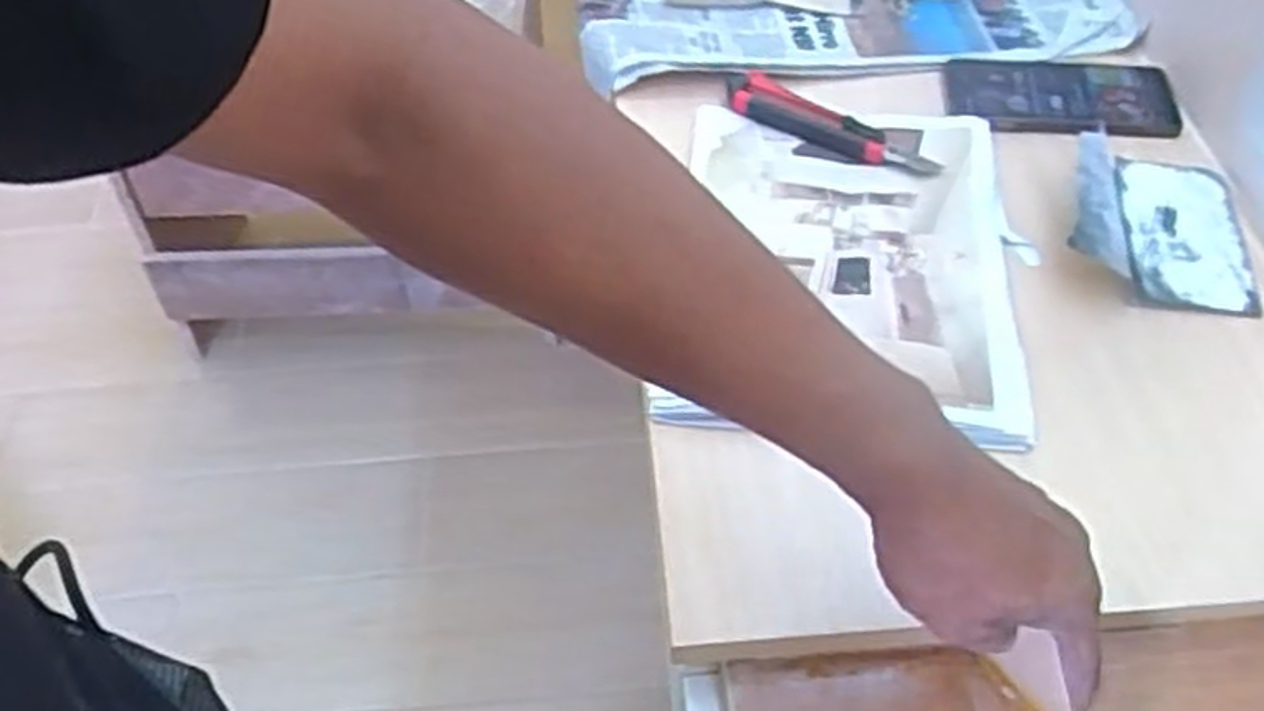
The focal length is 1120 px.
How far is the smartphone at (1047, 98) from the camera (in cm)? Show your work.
Edge pixels: (942, 93), (1176, 103)
Physical size across the line of sight ≈ 17.4 cm
Size in the image = √((1176 - 942)² + (103 - 93)²) = 234 px
Depth = focal length · physical size / size in the image = 1120 · 17.4 / 234 = 83.3 cm
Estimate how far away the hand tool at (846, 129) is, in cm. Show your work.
Edge pixels: (730, 79), (930, 175)
Physical size across the line of sight ≈ 16.2 cm
Size in the image = √((930 - 730)² + (175 - 79)²) = 222 px
Depth = focal length · physical size / size in the image = 1120 · 16.2 / 222 = 81.7 cm
